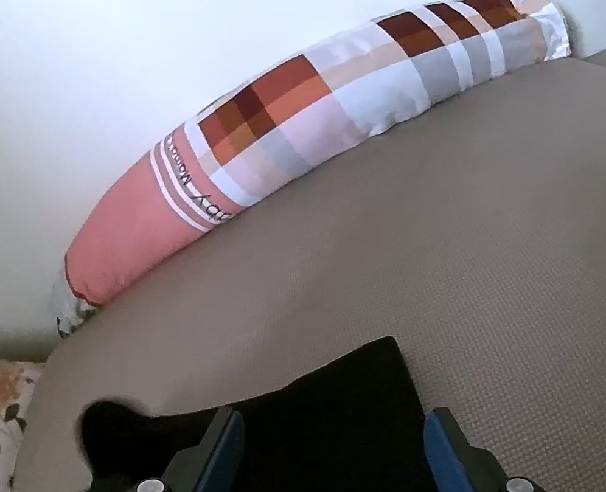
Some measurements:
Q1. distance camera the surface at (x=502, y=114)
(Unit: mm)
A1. 383 mm

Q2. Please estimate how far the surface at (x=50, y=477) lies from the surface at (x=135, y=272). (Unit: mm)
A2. 358 mm

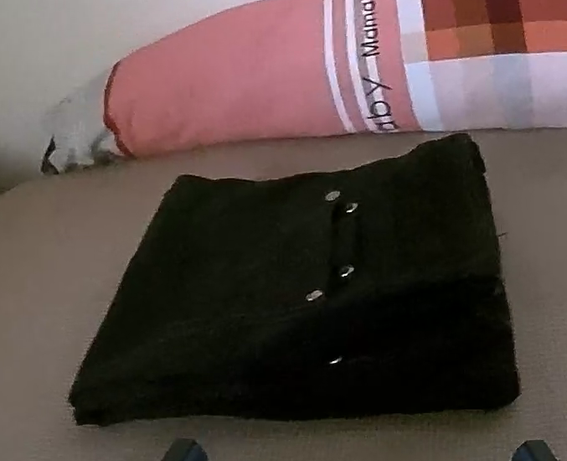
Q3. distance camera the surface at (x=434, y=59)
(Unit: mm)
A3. 437 mm

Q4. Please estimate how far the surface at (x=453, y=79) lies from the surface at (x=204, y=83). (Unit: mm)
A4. 263 mm

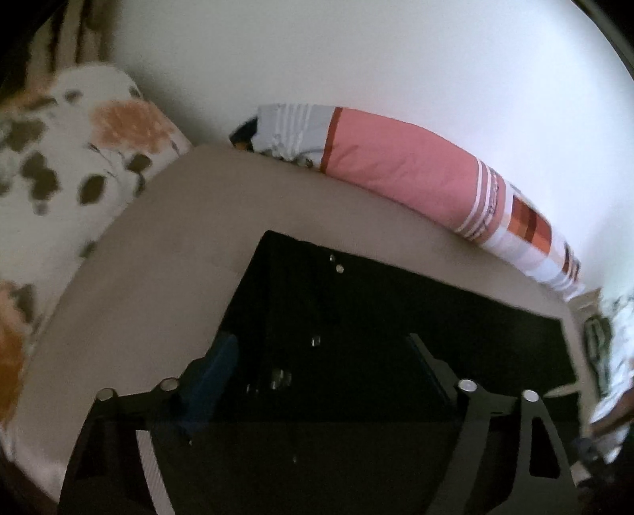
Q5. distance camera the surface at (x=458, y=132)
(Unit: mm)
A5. 379 mm

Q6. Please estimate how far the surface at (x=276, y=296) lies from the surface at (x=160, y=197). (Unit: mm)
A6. 242 mm

